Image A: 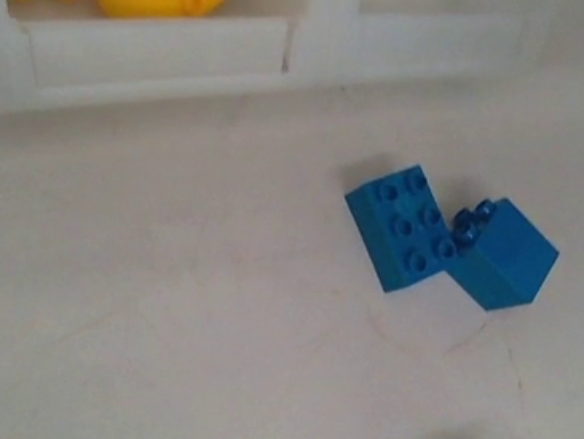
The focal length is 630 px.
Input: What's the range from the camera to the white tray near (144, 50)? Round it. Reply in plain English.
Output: 9 inches.
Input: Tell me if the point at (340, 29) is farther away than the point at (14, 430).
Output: yes
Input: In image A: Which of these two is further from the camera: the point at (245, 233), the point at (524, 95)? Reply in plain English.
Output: My answer is the point at (524, 95).
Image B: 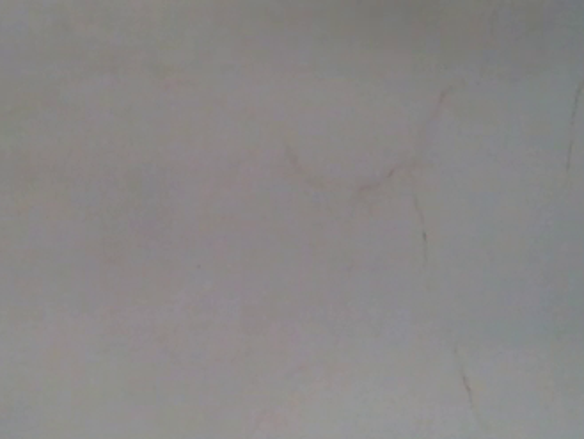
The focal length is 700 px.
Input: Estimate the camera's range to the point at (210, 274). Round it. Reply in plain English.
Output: 11 inches from the camera.
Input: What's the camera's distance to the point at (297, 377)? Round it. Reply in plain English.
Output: About 11 inches.
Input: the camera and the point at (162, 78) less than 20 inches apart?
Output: yes
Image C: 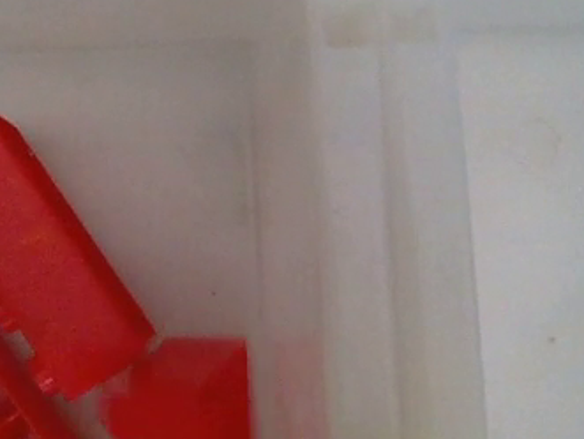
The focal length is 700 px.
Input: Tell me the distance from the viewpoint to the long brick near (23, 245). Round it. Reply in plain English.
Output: Somewhere near 5 inches.
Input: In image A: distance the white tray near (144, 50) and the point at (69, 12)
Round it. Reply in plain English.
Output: My estimate is 2 inches.
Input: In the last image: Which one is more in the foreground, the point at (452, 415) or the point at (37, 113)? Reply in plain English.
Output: Going with the point at (452, 415).
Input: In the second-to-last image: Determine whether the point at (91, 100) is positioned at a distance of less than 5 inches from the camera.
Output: no
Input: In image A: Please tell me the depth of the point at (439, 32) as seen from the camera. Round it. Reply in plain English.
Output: Close to 11 inches.
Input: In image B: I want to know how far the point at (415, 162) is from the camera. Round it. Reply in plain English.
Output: Around 14 inches.
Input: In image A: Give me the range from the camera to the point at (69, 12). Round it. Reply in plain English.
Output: About 10 inches from the camera.
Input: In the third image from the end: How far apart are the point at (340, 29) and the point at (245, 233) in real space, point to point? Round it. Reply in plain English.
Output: approx 3 inches
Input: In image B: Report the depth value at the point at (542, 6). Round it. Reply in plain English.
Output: About 17 inches.
